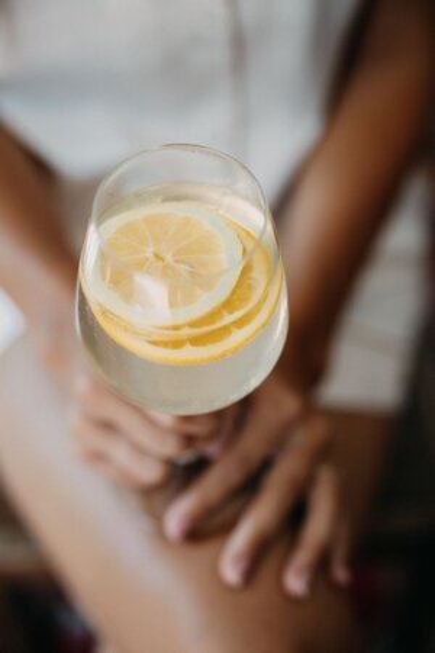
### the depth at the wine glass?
0.569 m

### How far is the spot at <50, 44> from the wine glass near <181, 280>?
0.265 m

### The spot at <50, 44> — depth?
0.780 m

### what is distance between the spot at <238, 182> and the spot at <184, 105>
0.264 m

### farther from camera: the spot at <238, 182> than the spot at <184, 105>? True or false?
False

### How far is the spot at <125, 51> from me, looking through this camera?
0.794 m

